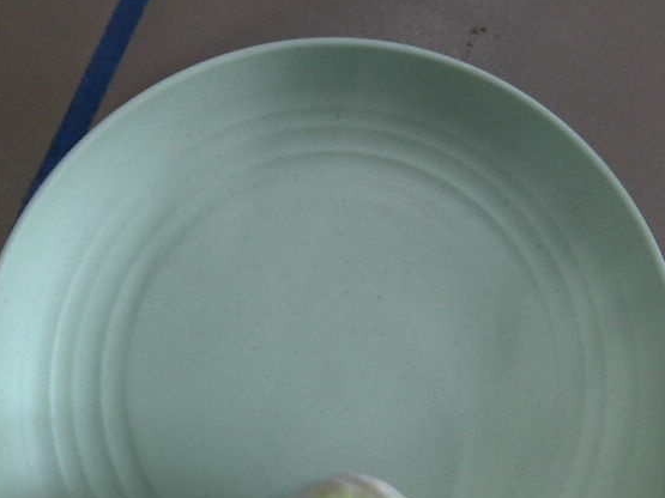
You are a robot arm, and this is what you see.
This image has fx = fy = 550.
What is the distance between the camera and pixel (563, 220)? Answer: 20 cm
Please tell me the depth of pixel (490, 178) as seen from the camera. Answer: 20 cm
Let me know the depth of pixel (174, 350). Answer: 19 cm
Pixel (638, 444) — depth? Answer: 19 cm
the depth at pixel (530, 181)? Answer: 20 cm
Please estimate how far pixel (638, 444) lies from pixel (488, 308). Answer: 6 cm
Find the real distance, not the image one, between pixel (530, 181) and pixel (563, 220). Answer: 2 cm
